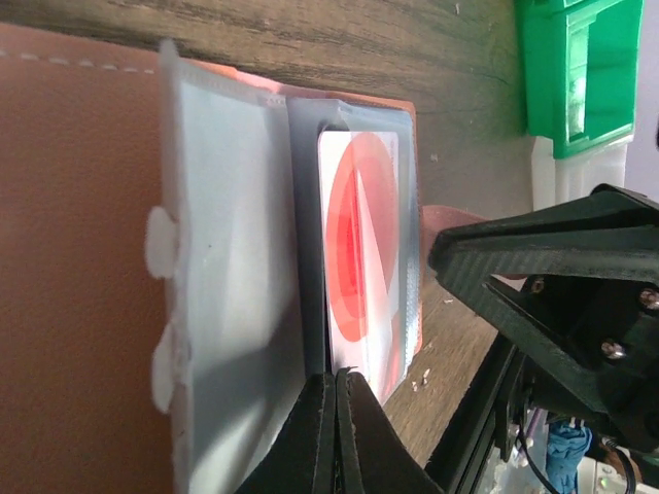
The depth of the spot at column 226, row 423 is 69 mm.
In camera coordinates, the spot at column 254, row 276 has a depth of 73 mm.
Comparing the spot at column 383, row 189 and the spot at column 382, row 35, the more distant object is the spot at column 382, row 35.
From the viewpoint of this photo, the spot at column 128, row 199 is 70 mm away.
